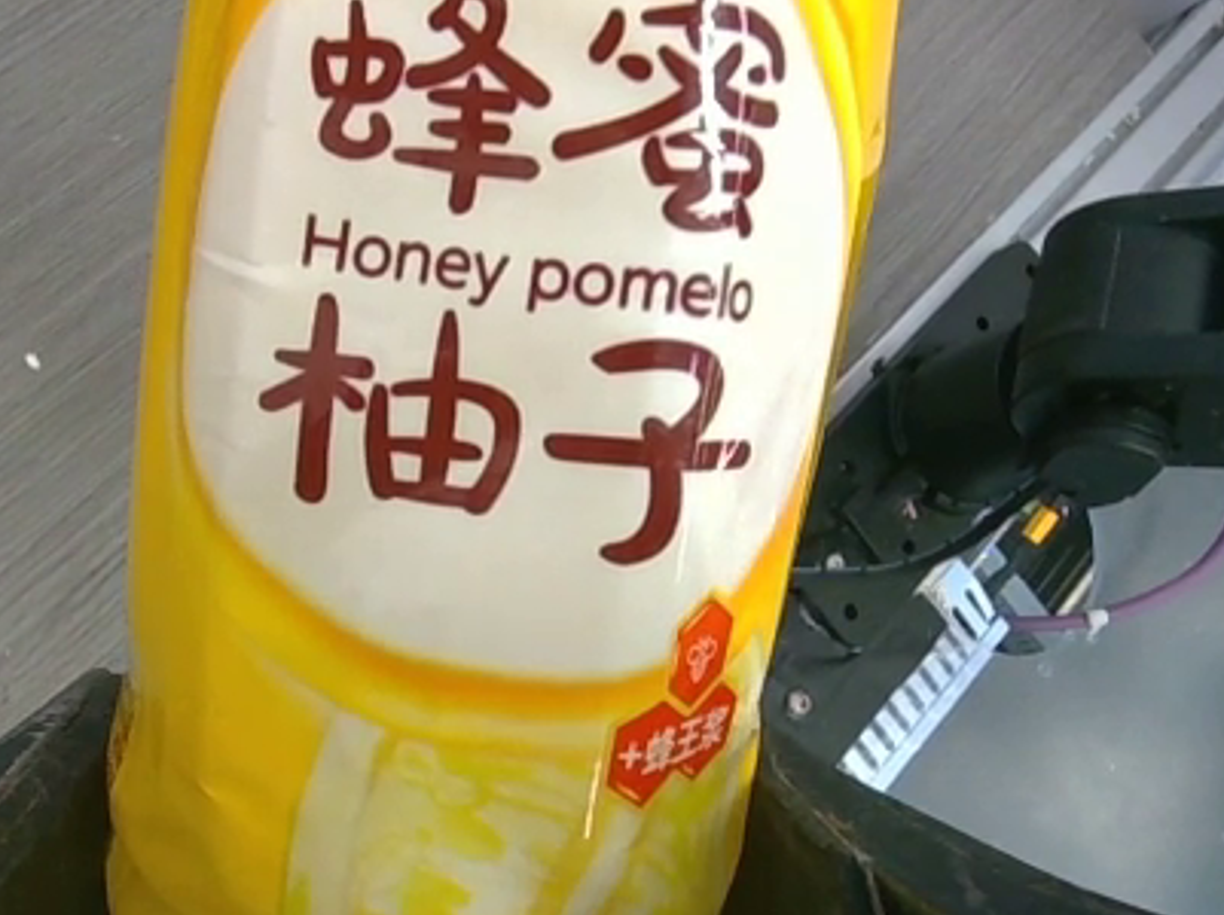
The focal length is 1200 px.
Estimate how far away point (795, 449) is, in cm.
9.9
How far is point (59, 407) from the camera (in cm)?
37.9
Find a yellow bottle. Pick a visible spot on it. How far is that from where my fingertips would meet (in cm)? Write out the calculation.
Where the fingertips would meet: pixel (409, 708), depth ≈ 14.9 cm
Yellow bottle: pixel (526, 144), depth ≈ 8.9 cm
Ahead = object depth - fingertip depth = 8.9 - 14.9 = -6.0 cm
Right of the fingertips ≈ 1.0 cm
Down from the fingertips ≈ -4.9 cm
Straight-line distance = √(ahead² + right² + down²) = √((-6.0)² + 1.0² + (-4.9)²) = 7.8 cm
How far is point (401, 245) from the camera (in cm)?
9.1
